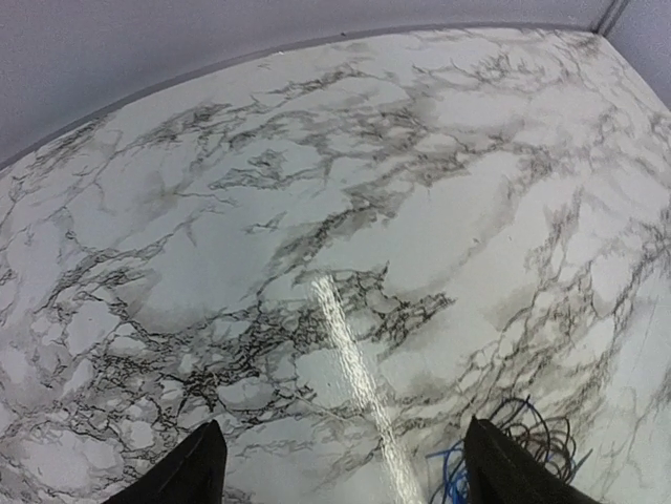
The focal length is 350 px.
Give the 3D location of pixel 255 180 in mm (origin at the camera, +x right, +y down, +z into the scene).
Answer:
(-73, -67, 288)

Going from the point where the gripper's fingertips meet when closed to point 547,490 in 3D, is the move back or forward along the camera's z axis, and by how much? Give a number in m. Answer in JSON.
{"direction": "back", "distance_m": 0.040}

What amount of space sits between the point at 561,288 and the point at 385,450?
195 millimetres

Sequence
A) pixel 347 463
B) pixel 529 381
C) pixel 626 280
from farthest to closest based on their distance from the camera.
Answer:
pixel 626 280 > pixel 529 381 > pixel 347 463

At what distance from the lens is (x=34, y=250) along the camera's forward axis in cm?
25.7

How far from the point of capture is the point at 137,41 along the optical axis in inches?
11.34

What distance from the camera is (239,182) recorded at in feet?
0.942

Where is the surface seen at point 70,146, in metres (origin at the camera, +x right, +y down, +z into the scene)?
(-0.304, -0.126, 0.302)

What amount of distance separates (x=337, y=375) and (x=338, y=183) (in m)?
0.153

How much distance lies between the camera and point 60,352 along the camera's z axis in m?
0.225

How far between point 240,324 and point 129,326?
93 mm

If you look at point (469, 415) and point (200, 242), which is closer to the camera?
point (469, 415)

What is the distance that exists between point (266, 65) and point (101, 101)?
206 mm

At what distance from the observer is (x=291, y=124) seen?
1.024 feet

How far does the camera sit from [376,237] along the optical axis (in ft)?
0.893

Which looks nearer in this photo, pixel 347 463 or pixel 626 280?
pixel 347 463

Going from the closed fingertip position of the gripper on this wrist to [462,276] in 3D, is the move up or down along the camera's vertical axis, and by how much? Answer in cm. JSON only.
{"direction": "up", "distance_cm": 4.0}

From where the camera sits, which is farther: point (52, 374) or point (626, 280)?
point (626, 280)

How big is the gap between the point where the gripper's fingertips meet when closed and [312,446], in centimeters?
14.3

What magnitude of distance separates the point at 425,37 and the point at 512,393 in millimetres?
407

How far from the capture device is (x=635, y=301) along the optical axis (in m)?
0.259

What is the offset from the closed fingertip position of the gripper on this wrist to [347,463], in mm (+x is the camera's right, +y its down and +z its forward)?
(3, 84, 118)

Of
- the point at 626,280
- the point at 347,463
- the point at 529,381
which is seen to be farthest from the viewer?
the point at 626,280

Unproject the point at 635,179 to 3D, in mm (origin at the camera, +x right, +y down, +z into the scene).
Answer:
(352, -96, 315)

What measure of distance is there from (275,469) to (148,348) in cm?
12.8

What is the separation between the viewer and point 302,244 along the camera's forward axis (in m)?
0.268

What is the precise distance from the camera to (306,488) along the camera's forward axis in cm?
20.3
